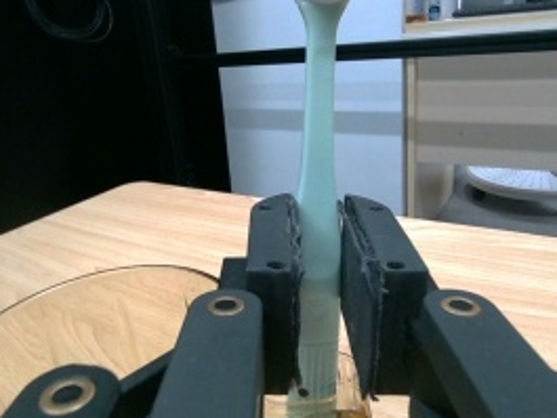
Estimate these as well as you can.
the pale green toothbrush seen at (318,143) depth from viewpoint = 95 millimetres
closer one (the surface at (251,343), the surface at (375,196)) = the surface at (251,343)
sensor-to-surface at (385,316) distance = 77 millimetres
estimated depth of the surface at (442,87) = 1393 millimetres
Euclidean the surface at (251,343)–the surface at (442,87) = 1476 millimetres
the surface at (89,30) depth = 1405 millimetres
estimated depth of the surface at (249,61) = 1335 millimetres
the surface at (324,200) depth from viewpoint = 96 millimetres
